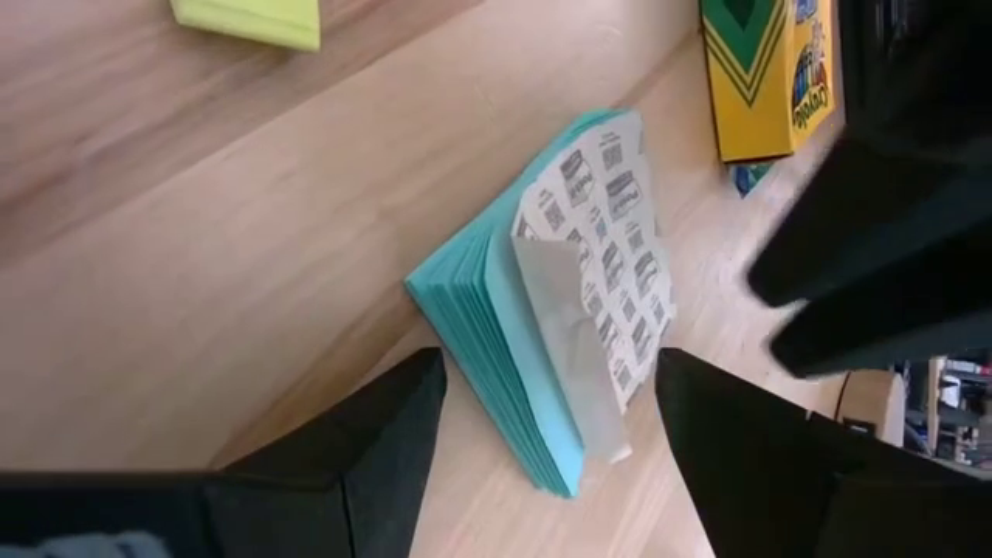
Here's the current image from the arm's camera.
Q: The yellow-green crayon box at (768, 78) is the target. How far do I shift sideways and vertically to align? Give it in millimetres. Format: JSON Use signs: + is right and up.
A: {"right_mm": 88, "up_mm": 61}
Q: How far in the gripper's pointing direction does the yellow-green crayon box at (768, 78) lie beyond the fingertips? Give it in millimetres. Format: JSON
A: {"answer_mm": 103}
